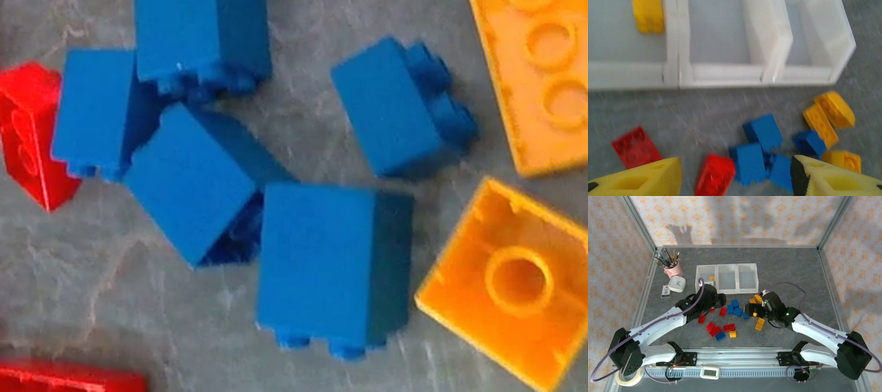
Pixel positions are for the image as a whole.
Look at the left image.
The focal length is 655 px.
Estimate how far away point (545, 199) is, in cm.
17.2
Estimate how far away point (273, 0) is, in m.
0.223
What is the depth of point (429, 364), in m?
0.180
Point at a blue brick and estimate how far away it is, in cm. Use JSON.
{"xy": [333, 264], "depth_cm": 16.5}
